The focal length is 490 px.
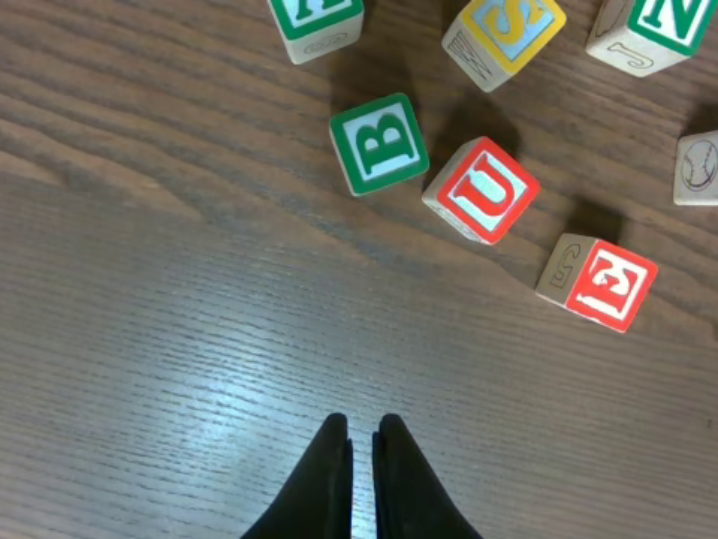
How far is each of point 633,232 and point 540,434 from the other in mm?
103

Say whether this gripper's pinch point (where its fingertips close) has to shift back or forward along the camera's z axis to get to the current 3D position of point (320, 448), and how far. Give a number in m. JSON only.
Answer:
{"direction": "back", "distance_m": 0.018}

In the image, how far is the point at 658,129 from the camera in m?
0.21

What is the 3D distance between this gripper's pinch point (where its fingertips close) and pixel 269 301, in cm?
12.6

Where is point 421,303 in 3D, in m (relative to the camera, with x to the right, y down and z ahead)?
(0.028, 0.015, 0.218)

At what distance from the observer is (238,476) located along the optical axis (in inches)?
8.84

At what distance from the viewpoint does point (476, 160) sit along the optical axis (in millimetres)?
180

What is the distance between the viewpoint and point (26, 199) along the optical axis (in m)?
0.20

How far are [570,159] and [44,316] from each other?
0.24 meters

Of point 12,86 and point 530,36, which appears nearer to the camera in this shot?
point 530,36

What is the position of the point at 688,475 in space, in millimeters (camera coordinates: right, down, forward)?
(163, 102, 237)

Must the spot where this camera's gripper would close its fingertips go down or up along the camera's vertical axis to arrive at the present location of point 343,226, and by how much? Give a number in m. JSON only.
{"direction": "up", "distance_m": 0.052}

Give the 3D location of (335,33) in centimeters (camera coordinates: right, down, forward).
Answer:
(-0.9, -8.8, 18.2)

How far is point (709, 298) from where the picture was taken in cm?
22.5

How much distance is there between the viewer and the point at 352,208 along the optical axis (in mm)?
210

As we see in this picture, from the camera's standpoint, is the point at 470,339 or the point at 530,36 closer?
the point at 530,36

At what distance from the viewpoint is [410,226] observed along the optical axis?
0.21 m

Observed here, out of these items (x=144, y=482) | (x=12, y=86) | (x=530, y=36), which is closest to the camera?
(x=530, y=36)

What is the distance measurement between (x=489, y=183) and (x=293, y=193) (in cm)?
8.1

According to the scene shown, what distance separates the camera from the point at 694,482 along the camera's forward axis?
0.780 feet

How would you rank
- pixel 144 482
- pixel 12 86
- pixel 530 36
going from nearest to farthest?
pixel 530 36
pixel 12 86
pixel 144 482

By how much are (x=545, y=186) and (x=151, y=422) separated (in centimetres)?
20.5

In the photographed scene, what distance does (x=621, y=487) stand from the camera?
0.24 meters

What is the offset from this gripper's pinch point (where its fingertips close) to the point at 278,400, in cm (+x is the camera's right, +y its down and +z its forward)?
(-3.5, 2.6, 12.5)

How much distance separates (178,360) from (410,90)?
15.4 centimetres

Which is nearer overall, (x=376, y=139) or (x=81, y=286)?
(x=376, y=139)

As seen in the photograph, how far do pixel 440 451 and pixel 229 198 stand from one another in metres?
0.15
